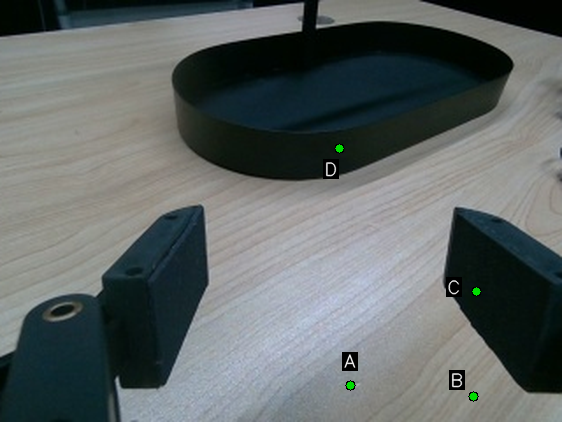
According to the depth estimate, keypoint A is 13.1 cm from the camera.
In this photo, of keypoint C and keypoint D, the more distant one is keypoint D.
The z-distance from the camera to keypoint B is 12.9 cm.
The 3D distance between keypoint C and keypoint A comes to 6.5 cm.
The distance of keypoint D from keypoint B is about 13.7 cm.
